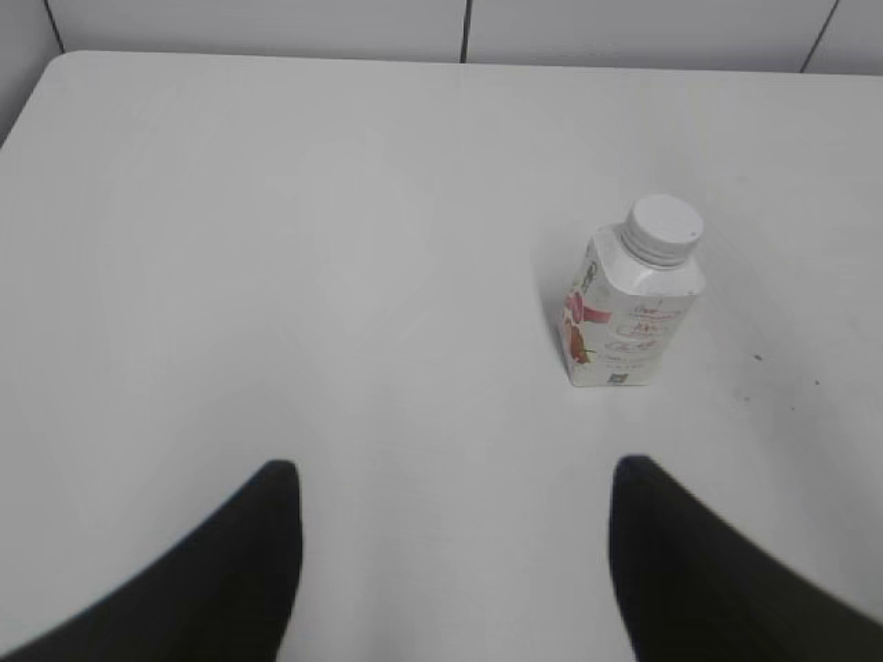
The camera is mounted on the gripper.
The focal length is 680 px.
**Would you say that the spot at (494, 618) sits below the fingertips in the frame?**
yes

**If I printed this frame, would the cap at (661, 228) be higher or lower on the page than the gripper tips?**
higher

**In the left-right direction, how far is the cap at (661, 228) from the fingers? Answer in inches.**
right by 4 inches

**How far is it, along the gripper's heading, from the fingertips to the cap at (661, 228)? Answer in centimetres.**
23 centimetres

